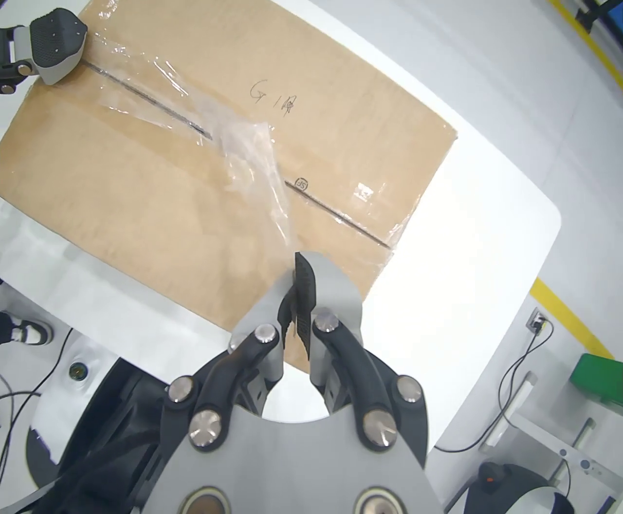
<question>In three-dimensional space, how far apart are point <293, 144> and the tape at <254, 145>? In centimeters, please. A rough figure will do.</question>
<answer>3 centimeters.</answer>
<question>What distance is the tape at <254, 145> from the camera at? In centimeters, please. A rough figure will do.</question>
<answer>18 centimeters.</answer>
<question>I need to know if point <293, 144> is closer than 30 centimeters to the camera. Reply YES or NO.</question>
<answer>YES.</answer>
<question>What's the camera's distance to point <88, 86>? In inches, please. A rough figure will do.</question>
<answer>6 inches.</answer>
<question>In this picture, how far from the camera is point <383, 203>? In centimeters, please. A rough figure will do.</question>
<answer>19 centimeters.</answer>
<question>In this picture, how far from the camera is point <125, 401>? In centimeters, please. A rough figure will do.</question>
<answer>58 centimeters.</answer>
